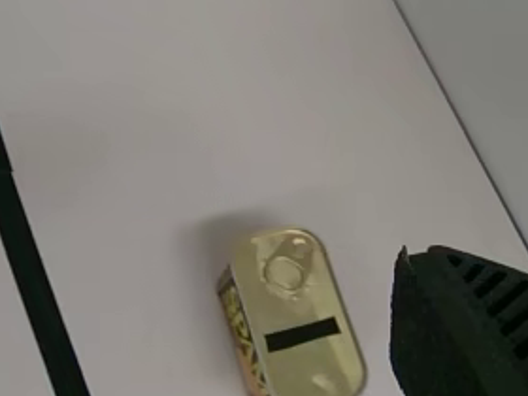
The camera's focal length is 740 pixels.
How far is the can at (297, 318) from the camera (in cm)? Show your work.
Physical span ≈ 6.2 cm
Edge pixels: (234, 340), (342, 304)
Span in pixels = √((342 - 234)² + (340 - 304)²) = 114 px
Distance from the camera = focal length × physical span / span in pixels = 740 × 6.2 / 114 = 40.2 cm
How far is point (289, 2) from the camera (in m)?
0.529
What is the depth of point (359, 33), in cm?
53.1
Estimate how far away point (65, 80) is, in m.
0.476
